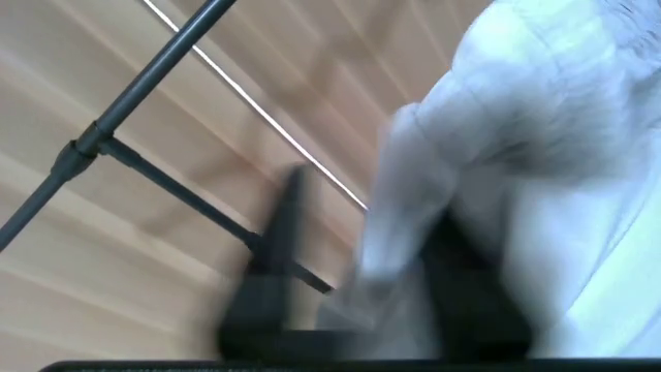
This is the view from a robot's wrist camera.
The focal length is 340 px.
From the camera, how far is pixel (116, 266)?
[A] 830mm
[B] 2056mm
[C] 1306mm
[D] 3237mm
[A] 830mm
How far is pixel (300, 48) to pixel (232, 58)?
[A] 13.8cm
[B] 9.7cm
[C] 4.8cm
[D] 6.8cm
[A] 13.8cm
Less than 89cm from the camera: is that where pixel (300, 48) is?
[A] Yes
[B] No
[A] Yes
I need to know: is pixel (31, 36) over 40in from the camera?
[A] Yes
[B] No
[B] No
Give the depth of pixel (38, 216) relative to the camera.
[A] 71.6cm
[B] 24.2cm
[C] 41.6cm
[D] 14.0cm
[A] 71.6cm
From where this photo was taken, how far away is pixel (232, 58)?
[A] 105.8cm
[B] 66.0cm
[B] 66.0cm
